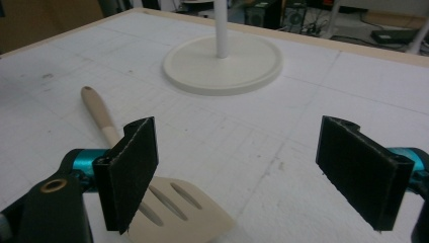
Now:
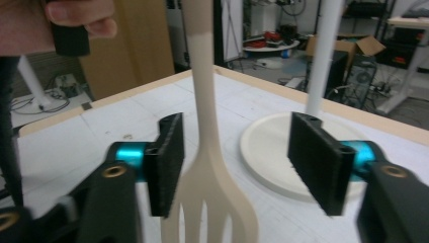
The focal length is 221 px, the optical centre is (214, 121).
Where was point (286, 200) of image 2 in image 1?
[203, 98]
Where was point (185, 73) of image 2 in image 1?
[112, 17]
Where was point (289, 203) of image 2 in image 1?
[206, 99]
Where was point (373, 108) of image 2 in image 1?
hidden
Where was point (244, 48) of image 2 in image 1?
[183, 1]
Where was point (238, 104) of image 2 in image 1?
[164, 36]
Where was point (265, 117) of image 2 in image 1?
[189, 42]
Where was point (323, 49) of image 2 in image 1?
out of view
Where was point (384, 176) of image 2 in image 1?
on the gripper
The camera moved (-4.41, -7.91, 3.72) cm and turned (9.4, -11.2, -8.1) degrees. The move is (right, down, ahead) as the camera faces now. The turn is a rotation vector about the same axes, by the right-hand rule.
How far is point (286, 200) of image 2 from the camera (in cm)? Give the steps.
In image 1: (203, 98)
Lens distortion: small
With the camera's turn undone = (203, 98) rotated by (-9.4, 11.2, 8.1) degrees = (247, 136)
Disparity in y = 136 - 200 = -64 px
Pixels from centre = 136 - 121 = 15 px
Depth = (focal length * move down - pixels from centre * move ahead) / disparity = (221 * (-7.91) - 15 * 3.72) / (-64) = (-1748.11 - 55.8) / (-64) = -1803.91 / (-64) = 28.2 cm
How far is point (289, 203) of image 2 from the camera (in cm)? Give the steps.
In image 1: (206, 99)
Lens distortion: small
With the camera's turn undone = (206, 99) rotated by (-9.4, 11.2, 8.1) degrees = (250, 137)
Disparity in y = 137 - 203 = -66 px
Pixels from centre = 137 - 121 = 16 px
Depth = (focal length * move down - pixels from centre * move ahead) / disparity = (221 * (-7.91) - 16 * 3.72) / (-66) = (-1748.11 - 59.52) / (-66) = -1807.63 / (-66) = 27.4 cm
